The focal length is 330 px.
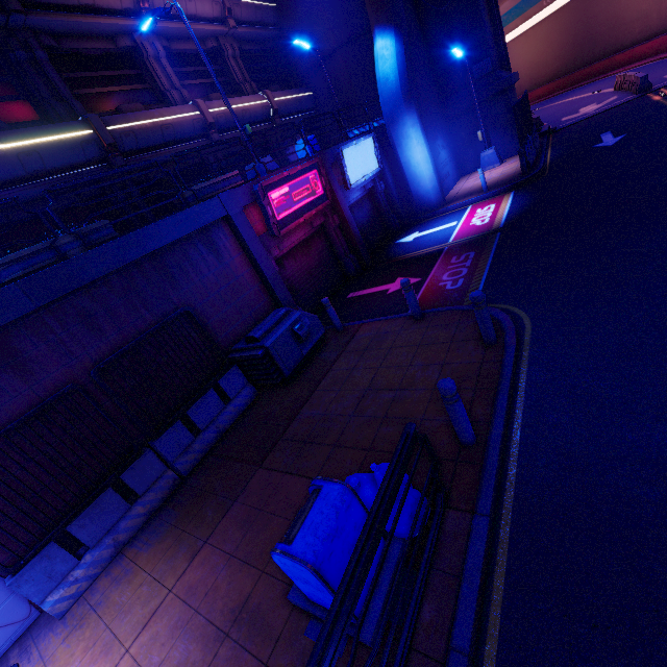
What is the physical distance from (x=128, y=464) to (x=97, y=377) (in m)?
1.77

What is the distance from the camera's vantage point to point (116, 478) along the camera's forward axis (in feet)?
20.2

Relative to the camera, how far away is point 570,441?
4199mm

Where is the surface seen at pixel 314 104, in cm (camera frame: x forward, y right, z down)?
(2175, -126, -1492)

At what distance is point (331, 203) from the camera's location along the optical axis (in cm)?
1316

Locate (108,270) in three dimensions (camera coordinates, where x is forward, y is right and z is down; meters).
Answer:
(6.63, -4.47, -1.25)

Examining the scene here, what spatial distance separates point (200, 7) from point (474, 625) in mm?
23027

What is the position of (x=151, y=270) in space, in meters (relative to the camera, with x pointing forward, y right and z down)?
(7.56, -4.12, -1.43)

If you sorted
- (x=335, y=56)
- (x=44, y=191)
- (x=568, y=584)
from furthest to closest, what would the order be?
1. (x=335, y=56)
2. (x=44, y=191)
3. (x=568, y=584)

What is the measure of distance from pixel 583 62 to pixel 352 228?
42.7m

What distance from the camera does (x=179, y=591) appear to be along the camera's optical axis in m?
4.70

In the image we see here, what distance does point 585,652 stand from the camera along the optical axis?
271 cm

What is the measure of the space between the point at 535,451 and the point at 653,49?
43.3 m

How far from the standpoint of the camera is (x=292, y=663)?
3377 millimetres

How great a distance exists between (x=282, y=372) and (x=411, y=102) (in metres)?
14.5

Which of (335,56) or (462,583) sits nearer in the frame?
(462,583)

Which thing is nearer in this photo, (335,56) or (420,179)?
(420,179)

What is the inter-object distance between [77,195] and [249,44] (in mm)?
14469

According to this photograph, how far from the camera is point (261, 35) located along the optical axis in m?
19.3

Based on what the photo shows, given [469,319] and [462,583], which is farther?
[469,319]

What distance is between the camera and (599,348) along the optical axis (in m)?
5.21

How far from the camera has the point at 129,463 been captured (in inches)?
253

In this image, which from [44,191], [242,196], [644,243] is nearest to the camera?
[44,191]
